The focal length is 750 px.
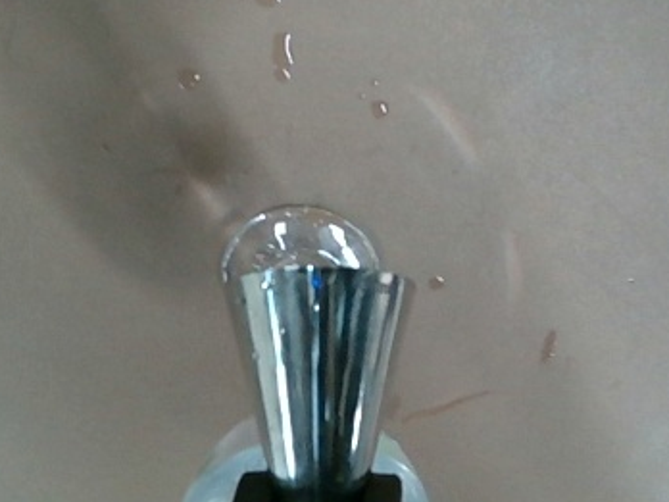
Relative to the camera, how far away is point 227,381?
1.209 feet

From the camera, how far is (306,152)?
0.993 ft

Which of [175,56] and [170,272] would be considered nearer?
[175,56]

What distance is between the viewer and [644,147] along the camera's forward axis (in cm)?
30.6

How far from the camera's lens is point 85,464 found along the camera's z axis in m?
0.397

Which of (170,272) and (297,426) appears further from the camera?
(170,272)

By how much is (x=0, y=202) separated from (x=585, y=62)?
241mm

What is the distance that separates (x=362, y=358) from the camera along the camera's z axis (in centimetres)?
14.3

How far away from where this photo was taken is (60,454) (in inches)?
15.41

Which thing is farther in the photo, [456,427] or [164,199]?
[456,427]

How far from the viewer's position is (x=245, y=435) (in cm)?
24.0

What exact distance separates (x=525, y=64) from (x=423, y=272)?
102 millimetres

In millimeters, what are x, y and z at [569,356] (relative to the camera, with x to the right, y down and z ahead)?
(119, 53, 369)

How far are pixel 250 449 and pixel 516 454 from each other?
226 millimetres

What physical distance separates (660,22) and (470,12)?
74 millimetres

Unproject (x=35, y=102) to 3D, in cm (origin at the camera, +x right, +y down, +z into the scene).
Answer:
(-11.3, -5.6, 28.7)

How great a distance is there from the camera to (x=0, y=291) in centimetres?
33.4

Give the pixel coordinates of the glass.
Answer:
(316, 376)
